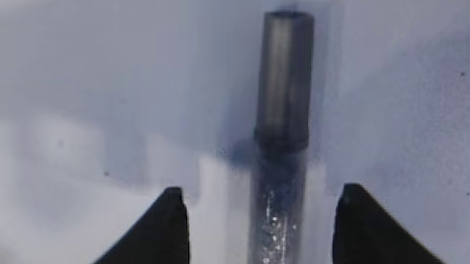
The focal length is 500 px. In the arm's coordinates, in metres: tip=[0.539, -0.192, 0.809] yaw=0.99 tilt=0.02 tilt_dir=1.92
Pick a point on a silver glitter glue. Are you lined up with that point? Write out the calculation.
Silver glitter glue: pixel (280, 176)
Going straight down, the gripper lands at: (258, 191)
Gap right in the image ~ 0.005 m
Gap up in the image ~ 0.005 m
Image right, in the arm's axes = (cos(yaw), sin(yaw)) = (cos(0.99), sin(0.99)) = (0.549, 0.836)
Image up, in the arm's axes = (-sin(yaw), cos(yaw)) = (-0.836, 0.549)
Move = gap right * image right + gap up * image up = 0.005 * (0.549, 0.836) + 0.005 * (-0.836, 0.549) = (-0.001, 0.007) m
Goal = tip + move = (0.539, -0.192) + (-0.001, 0.007) = (0.538, -0.185) m
Length of the move = sqrt((-0.001)**2 + 0.007**2) = 0.007 m
Lined up (within 0.02 m)? 0.007 < 0.02, so yes
